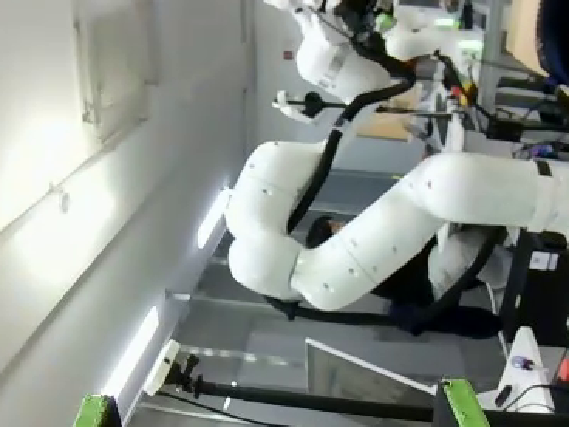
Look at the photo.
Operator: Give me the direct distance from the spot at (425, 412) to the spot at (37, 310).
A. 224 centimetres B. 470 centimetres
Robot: A.
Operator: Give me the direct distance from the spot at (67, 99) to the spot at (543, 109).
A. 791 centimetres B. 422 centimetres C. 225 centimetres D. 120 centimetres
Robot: C.
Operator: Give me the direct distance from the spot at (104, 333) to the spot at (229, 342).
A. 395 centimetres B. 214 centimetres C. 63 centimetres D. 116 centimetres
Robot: D.
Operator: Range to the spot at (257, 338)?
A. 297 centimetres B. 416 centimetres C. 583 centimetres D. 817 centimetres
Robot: B.
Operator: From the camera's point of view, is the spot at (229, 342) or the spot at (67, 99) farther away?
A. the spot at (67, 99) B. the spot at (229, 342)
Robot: B.
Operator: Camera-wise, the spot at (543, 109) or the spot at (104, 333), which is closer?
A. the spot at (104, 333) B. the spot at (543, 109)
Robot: B.
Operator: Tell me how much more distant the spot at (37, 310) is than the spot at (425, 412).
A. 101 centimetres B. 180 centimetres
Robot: B.
